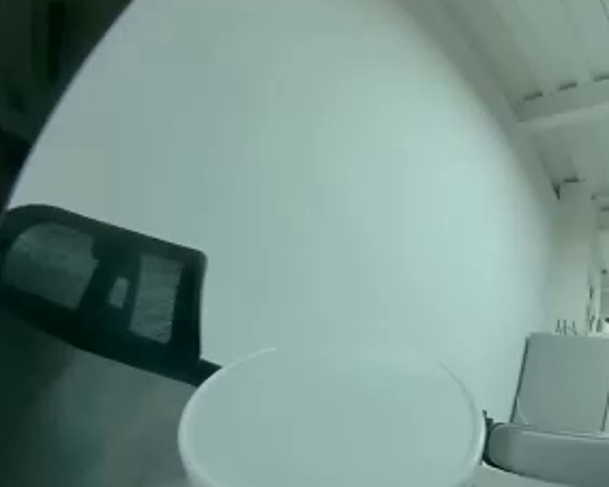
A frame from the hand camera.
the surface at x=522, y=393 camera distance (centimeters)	143.2
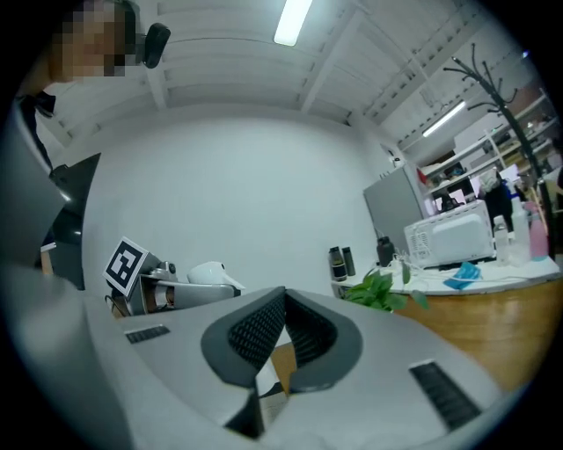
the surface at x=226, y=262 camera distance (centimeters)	75.0
